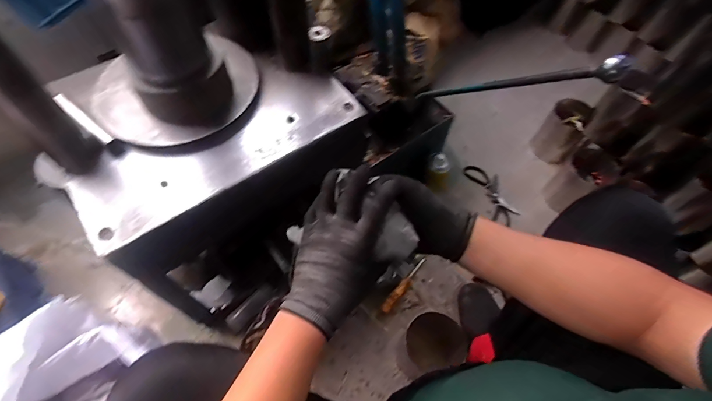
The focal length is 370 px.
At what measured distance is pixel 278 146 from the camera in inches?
23.94

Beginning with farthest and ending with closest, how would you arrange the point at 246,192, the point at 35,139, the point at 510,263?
the point at 246,192
the point at 35,139
the point at 510,263

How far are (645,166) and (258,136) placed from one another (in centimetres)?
94.5

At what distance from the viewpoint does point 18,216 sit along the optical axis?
1003mm

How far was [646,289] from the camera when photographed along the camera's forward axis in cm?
39.4

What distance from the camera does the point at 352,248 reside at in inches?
16.56

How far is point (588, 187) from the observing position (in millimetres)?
954

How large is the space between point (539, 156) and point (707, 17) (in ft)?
1.978

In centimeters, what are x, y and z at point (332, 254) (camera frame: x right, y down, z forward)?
(-2.6, 6.1, 41.6)

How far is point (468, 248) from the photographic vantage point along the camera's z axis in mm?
465

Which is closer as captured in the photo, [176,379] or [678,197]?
[176,379]

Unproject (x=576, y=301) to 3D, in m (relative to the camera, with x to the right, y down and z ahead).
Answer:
(0.254, 0.116, 0.424)

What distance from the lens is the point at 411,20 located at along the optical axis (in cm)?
124.6

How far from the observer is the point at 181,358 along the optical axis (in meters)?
0.411

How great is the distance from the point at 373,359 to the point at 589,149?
816 millimetres

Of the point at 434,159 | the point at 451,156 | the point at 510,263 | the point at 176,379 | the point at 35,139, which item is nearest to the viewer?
the point at 176,379

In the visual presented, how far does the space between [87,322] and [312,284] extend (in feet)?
1.451

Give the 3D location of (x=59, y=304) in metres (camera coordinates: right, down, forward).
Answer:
(-0.454, 0.159, 0.564)

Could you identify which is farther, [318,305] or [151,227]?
[151,227]

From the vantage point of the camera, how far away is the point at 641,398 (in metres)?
0.306

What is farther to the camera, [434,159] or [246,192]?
[434,159]

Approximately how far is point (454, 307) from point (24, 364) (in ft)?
2.661

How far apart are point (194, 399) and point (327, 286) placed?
0.614 feet
